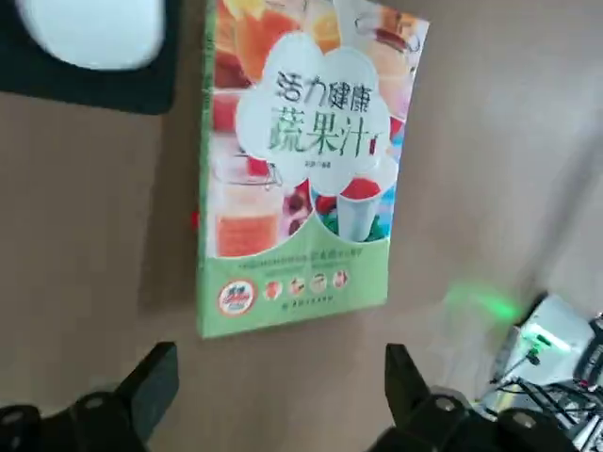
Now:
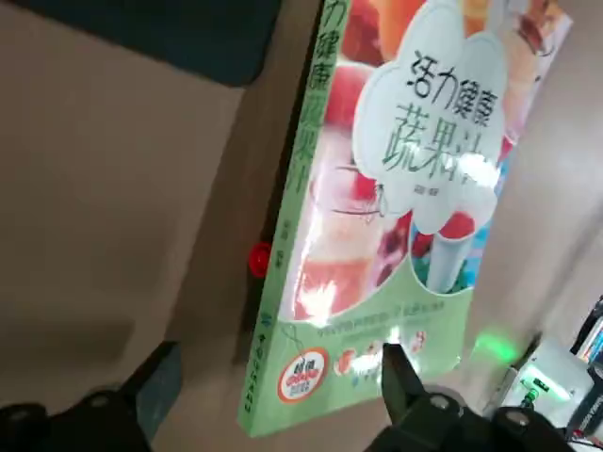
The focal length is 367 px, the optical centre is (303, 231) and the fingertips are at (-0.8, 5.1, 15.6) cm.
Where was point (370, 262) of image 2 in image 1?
[277, 217]
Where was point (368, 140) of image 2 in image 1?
[251, 135]
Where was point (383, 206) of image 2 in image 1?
[279, 178]
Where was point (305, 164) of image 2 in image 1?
[205, 156]
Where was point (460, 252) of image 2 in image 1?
[368, 209]
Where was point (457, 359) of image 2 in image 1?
[384, 295]
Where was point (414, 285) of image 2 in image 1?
[325, 235]
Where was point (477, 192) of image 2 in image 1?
[373, 162]
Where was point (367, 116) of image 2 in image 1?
[246, 120]
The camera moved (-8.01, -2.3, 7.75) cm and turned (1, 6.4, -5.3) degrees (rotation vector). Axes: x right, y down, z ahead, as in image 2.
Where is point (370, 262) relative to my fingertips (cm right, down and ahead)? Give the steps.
Match in image 1: (277, 217)
Lens distortion: small
Without the rotation = (277, 217) rotated by (-1, -6.4, 5.3) degrees = (237, 219)
Parallax in x = 237 - 370 = -133 px
Pixels from centre = 237 - 303 = -66 px
Depth = (focal length × move right - pixels from centre × move ahead) / parallax = (367 × (-8.01) - (-66) × 7.75) / (-133) = (-2939.67 - (-511.5)) / (-133) = -2428.17 / (-133) = 18.3 cm
Right of the camera = (x - centre x) × depth / focal length = (370 - 303) × 18.3 / 367 = 3.3 cm
Down from the camera = (y - centre y) × depth / focal length = (262 - 231) × 18.3 / 367 = 1.5 cm
Offset = (right, down, depth) - fingertips = (3.3, 1.5, 18.3) - (-0.8, 5.1, 15.6) = (4.1, -3.6, 2.7) cm
Between the fingers? no
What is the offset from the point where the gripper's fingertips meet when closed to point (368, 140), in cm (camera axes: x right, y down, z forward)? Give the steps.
Match in image 1: (251, 135)
Lens distortion: small
Without the rotation = (251, 135) rotated by (-1, -6.4, 5.3) degrees = (218, 133)
Parallax in x = 218 - 368 = -150 px
Pixels from centre = 218 - 303 = -85 px
Depth = (focal length × move right - pixels from centre × move ahead) / parallax = (367 × (-8.01) - (-85) × 7.75) / (-150) = (-2939.67 - (-658.75)) / (-150) = -2280.92 / (-150) = 15.2 cm
Right of the camera = (x - centre x) × depth / focal length = (368 - 303) × 15.2 / 367 = 2.7 cm
Down from the camera = (y - centre y) × depth / focal length = (140 - 231) × 15.2 / 367 = -3.8 cm
Offset = (right, down, depth) - fingertips = (2.7, -3.8, 15.2) - (-0.8, 5.1, 15.6) = (3.5, -8.9, -0.4) cm
Between the fingers? no
